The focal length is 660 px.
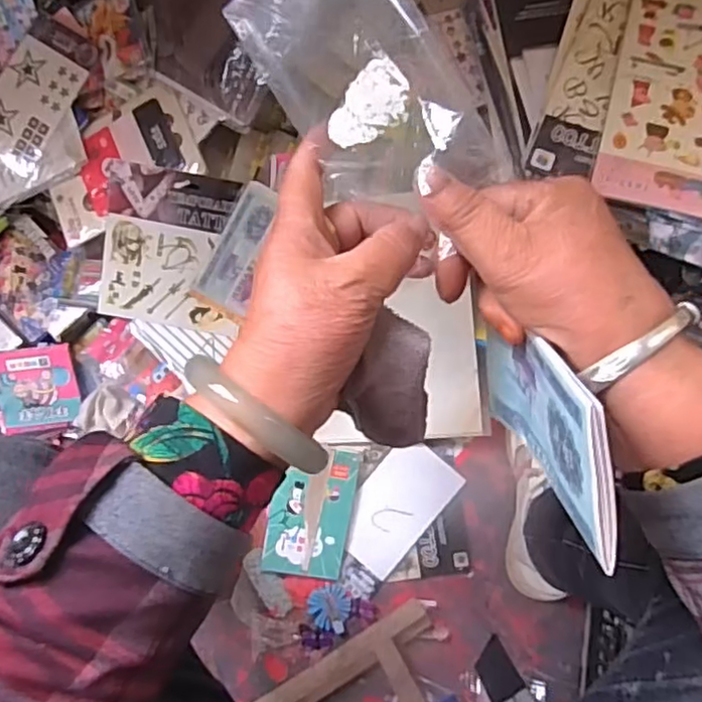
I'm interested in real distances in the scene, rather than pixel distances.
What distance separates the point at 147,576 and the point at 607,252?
0.704 ft

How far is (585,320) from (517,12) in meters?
0.532

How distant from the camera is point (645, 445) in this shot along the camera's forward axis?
0.836 ft

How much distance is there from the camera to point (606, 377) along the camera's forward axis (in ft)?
0.837

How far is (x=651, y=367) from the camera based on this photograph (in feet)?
0.820

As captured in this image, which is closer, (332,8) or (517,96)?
(332,8)

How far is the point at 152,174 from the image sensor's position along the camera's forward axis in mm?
672

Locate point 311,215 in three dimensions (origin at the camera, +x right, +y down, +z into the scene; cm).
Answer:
(-1.8, -6.0, 28.8)

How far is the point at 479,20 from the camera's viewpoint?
2.210 ft

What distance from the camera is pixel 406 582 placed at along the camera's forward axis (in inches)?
29.59

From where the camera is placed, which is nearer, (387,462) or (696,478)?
(696,478)

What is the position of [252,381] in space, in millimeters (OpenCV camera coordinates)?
(-41, 12, 265)

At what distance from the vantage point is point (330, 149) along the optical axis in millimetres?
304

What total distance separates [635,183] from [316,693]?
600mm

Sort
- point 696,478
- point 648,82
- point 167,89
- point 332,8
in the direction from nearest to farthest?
1. point 696,478
2. point 332,8
3. point 648,82
4. point 167,89

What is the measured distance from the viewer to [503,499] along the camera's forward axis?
2.482ft

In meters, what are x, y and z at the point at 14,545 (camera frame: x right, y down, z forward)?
(-0.131, 0.076, 0.247)

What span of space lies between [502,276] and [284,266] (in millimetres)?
88

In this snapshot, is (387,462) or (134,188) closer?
(134,188)

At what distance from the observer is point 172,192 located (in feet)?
2.226

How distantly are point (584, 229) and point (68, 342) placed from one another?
606 mm

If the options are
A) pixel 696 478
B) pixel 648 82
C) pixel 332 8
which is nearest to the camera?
pixel 696 478

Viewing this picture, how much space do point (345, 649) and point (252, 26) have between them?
0.639 meters
